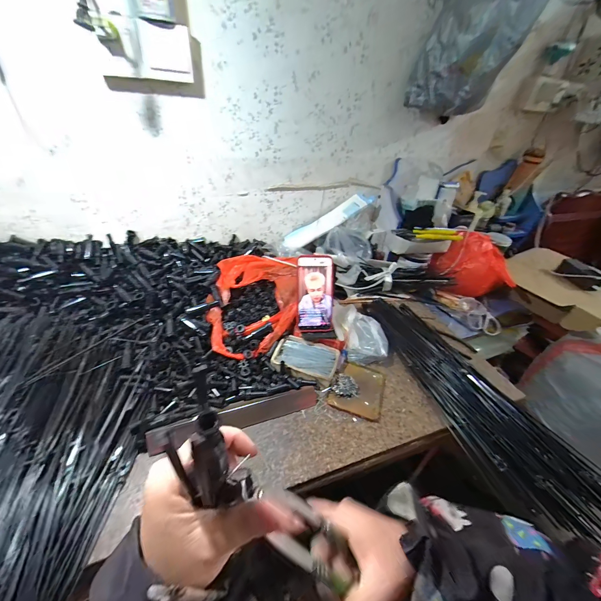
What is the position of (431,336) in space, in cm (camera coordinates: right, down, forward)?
(32.0, 8.9, 67.7)

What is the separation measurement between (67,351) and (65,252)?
309mm

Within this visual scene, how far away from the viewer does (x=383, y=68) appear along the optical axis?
0.73 m

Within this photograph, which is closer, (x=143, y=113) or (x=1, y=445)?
(x=1, y=445)

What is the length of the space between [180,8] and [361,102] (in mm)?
466

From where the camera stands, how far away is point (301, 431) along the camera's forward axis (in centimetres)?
49.2

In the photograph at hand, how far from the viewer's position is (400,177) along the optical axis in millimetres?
959

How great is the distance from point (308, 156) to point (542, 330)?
1129 millimetres

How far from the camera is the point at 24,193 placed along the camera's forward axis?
2.078ft

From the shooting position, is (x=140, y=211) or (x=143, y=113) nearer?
(x=143, y=113)

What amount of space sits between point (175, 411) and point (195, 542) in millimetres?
361

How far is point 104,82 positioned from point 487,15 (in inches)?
32.89

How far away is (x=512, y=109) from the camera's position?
3.324ft

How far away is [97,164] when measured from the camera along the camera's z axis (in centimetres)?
63.8

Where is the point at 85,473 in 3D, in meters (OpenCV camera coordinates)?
(-0.309, 0.248, 0.396)

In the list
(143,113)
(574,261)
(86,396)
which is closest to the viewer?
(86,396)

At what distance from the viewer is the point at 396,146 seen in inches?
34.95

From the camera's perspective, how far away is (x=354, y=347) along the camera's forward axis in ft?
2.03

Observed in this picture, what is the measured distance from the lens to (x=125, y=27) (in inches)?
20.08

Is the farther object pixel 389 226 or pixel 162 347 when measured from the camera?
pixel 389 226

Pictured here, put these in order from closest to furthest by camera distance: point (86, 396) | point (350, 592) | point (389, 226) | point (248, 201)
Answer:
point (350, 592) < point (86, 396) < point (248, 201) < point (389, 226)

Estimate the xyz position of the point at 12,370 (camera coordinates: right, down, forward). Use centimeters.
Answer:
(-45.1, 10.9, 43.2)

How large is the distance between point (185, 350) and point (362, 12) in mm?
864
